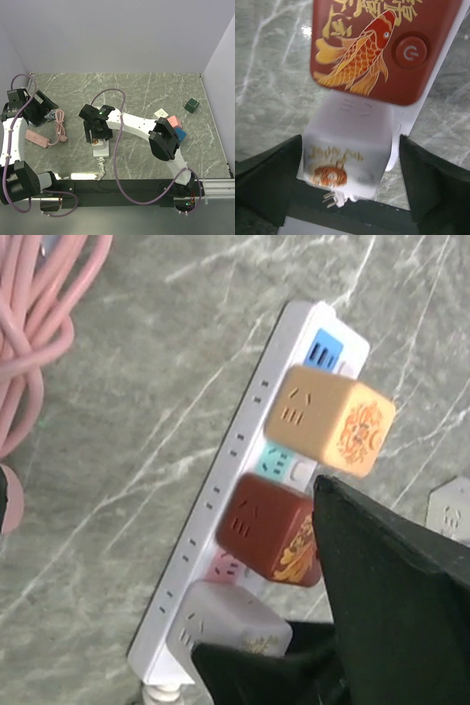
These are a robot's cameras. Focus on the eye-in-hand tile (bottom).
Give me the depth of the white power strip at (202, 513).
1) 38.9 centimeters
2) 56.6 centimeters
1
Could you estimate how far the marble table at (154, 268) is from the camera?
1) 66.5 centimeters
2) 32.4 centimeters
2
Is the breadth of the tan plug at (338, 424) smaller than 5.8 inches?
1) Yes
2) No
1
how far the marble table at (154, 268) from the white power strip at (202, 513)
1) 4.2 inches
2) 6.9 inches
2
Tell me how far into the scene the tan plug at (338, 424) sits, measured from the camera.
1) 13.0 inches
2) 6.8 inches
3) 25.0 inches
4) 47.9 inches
1
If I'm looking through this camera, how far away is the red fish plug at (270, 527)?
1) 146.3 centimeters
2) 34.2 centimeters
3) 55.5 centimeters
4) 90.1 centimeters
2
